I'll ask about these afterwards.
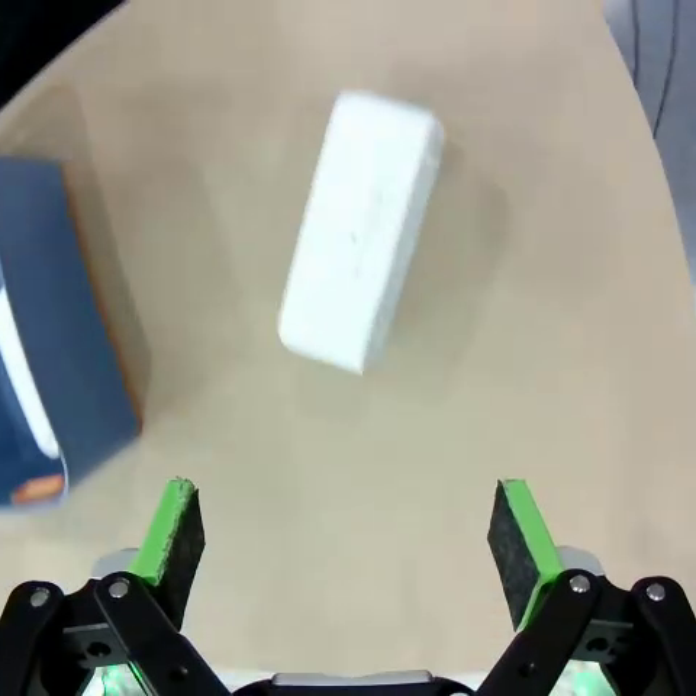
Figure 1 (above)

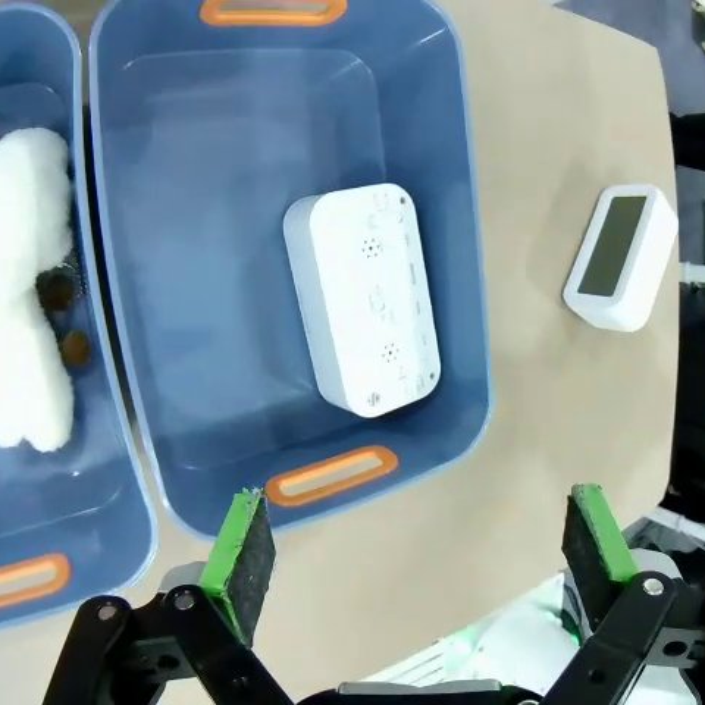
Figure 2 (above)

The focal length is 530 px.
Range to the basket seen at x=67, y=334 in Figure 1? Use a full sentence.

The camera is separated from the basket seen at x=67, y=334 in Figure 1 by 36.2 cm.

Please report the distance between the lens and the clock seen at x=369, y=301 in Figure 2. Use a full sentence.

The distance between the lens and the clock seen at x=369, y=301 in Figure 2 is 31.1 cm.

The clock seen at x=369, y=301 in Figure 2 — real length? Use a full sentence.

Based on the photo, the length of the clock seen at x=369, y=301 in Figure 2 is estimated at 13.7 cm.

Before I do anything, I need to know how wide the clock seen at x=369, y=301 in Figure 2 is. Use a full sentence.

The true width of the clock seen at x=369, y=301 in Figure 2 is 8.0 cm.

